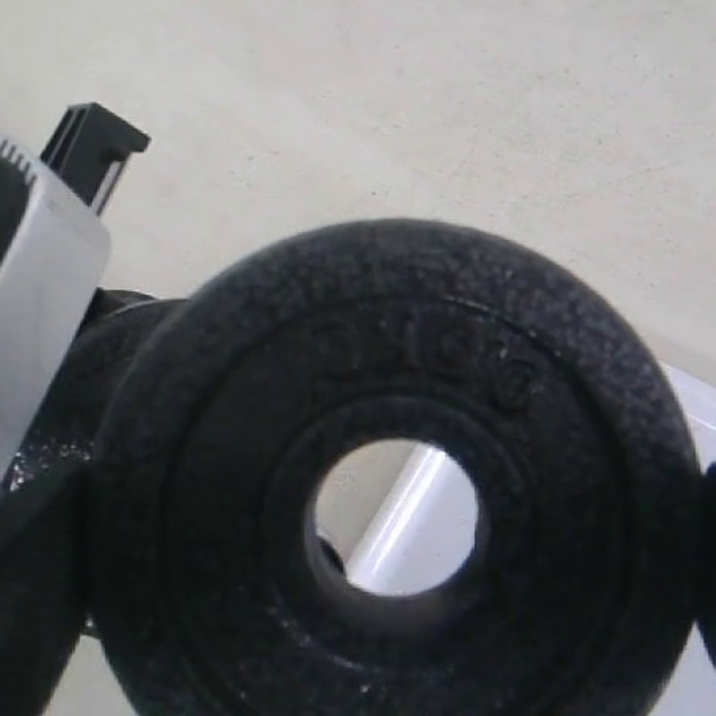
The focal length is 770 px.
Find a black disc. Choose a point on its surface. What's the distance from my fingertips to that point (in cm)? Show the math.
Where the fingertips would meet: at (400, 511), depth ≈ 12.0 cm
Black disc: at (353, 336), depth ≈ 9.6 cm
Forward = object depth - fingertip depth = 9.6 - 12.0 = -2.4 cm
Right of the fingertips ≈ -0.6 cm
Down from the fingertips ≈ -2.8 cm
Straight-line distance = √(forward² + right² + down²) = √((-2.4)² + (-0.6)² + (-2.8)²) = 3.7 cm
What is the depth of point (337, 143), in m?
0.470
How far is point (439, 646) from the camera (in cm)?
10.3
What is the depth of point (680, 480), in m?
0.101
